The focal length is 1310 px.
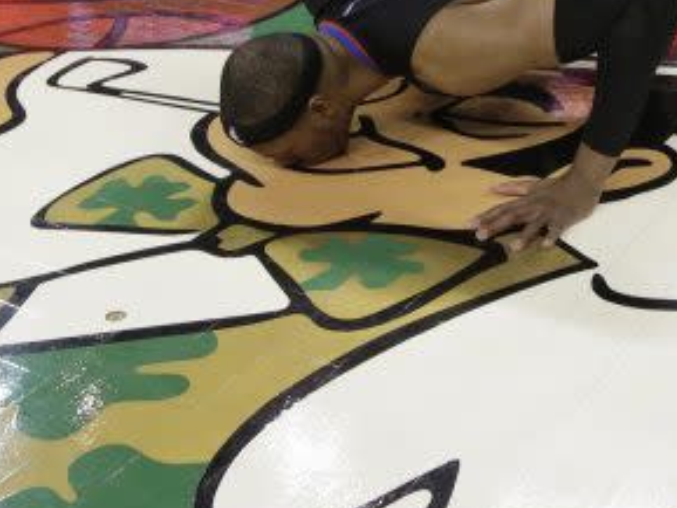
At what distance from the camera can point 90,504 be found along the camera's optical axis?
47.0 inches

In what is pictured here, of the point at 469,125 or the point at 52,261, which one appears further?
the point at 469,125

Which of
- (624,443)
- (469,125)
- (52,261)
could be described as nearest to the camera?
(624,443)

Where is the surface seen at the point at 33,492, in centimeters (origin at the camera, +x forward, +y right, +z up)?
(121, -28, -22)

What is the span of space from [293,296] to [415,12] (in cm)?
42

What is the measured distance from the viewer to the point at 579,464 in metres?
1.26

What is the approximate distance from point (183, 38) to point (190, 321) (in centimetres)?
99

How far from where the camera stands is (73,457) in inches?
49.4

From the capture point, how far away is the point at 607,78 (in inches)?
62.6

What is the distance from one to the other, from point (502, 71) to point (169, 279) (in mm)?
494

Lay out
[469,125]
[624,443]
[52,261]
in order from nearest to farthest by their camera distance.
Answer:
[624,443]
[52,261]
[469,125]

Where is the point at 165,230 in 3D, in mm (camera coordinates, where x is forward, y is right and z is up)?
(1680, -225, 30)

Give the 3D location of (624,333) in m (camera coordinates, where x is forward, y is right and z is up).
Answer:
(1.46, 0.31, -0.09)

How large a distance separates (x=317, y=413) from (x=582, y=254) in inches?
18.2

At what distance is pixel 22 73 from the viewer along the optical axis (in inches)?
86.2

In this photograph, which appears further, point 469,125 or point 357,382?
point 469,125

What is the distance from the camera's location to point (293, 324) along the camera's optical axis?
1.47 metres

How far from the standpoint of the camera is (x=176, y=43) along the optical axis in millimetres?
2326

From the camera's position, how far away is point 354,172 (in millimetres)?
1830

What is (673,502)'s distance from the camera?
1.21 m

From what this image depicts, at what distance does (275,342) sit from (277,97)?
0.36 metres

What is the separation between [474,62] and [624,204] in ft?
0.91

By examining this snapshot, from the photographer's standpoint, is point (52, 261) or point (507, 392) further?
point (52, 261)
